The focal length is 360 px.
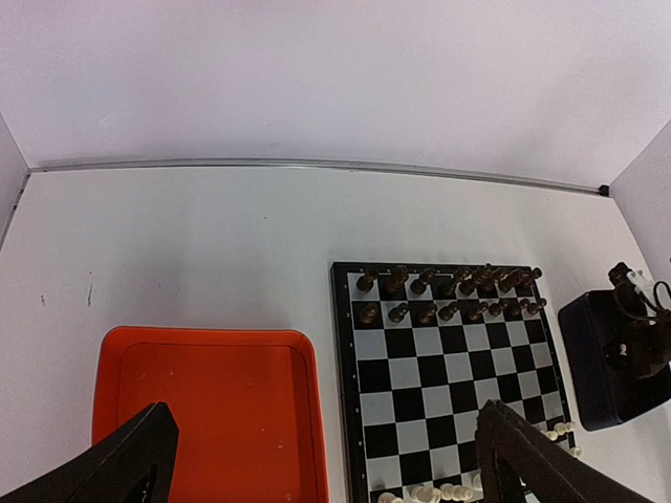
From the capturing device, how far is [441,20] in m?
0.336

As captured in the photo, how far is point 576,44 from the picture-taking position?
1.163 ft

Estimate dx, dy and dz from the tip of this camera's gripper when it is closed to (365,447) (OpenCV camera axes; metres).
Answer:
(0.037, 0.131, 0.196)

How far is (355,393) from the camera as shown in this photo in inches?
12.44

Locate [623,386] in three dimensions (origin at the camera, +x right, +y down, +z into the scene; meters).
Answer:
(0.423, 0.200, 0.358)

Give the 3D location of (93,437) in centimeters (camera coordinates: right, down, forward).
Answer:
(-18.5, 15.3, 21.6)

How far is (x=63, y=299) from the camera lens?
31.7 cm

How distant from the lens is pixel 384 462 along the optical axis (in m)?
0.283

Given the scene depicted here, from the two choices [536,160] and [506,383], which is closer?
[506,383]

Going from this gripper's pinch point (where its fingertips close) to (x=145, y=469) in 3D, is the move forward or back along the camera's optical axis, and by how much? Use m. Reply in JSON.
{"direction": "back", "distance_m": 0.018}

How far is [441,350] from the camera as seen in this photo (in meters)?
0.353

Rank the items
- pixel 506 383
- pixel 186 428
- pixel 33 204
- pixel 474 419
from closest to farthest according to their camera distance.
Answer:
pixel 186 428, pixel 474 419, pixel 506 383, pixel 33 204

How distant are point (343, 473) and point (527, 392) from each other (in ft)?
0.744

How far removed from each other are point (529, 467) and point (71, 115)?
0.531 meters

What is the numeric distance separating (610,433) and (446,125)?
507mm

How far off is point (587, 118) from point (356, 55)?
42.9 centimetres

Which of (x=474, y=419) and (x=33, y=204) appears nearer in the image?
(x=474, y=419)

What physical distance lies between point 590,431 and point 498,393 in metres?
0.177

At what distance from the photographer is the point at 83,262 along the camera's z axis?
344 mm

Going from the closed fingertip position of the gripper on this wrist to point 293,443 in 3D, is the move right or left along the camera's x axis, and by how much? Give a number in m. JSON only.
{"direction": "left", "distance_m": 0.029}

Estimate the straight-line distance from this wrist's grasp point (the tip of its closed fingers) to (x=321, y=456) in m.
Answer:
0.204

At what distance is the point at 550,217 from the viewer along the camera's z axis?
53.1 cm

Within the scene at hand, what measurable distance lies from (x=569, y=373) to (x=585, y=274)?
19.0cm

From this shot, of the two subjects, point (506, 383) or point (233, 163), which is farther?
point (233, 163)

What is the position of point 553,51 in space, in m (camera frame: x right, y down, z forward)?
(0.308, -0.263, 0.367)

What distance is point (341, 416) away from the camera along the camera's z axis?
31.1 centimetres

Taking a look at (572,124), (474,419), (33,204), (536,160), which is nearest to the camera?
(474,419)
